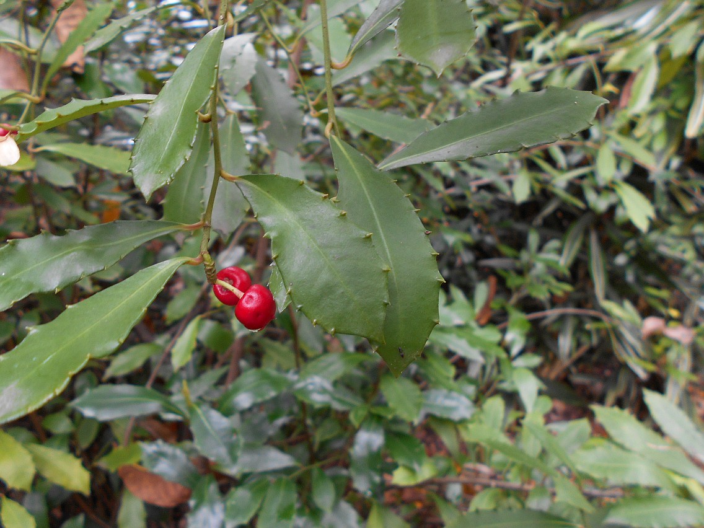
What's the depth to the dry brown leaf at (153,486)? No need to be exact. Don't use digits.
twenty-six centimetres
what is distance of the green leaf at (394,252) to the camera
No need to be exact. Don't use digits.
ten centimetres
From where the camera sits, does the green shrub leaf at (503,127) lie nearer than the point at (13,406)? Answer yes or no.
no
how far away is the glossy red fruit at (255,307) from the camera in this shot
No need to be exact. Don't use digits.
eleven centimetres
From the camera, how far is the point at (151,277)? No need to be exact. Don't use digits.
eleven centimetres
